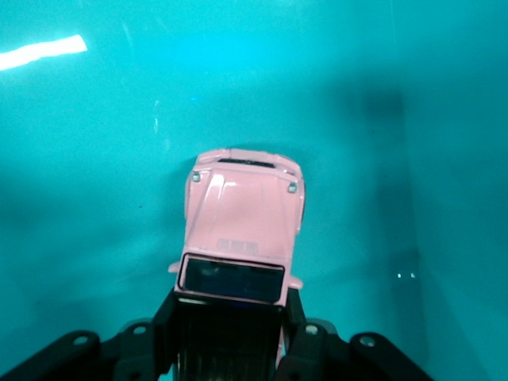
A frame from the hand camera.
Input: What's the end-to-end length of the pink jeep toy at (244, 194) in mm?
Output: 74 mm
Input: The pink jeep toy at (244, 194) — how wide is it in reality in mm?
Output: 51 mm
